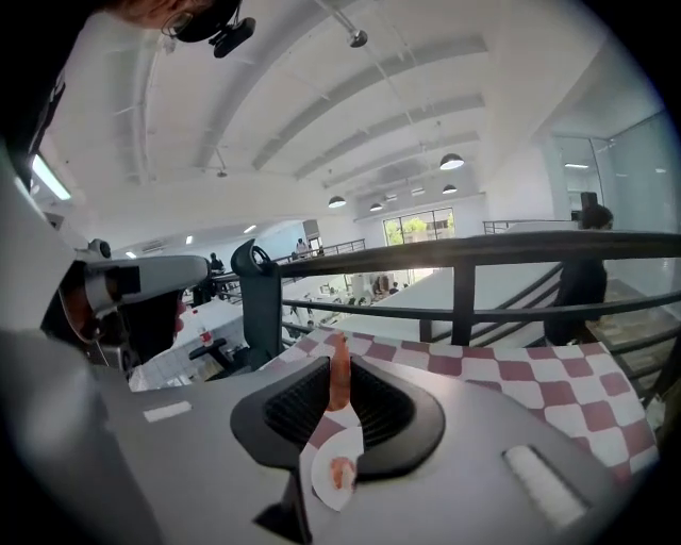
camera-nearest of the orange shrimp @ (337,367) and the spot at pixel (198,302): the orange shrimp @ (337,367)
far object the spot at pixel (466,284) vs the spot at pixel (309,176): the spot at pixel (309,176)
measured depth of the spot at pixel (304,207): 4.84 m
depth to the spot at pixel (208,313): 1.15 m
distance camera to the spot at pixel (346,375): 0.10 m
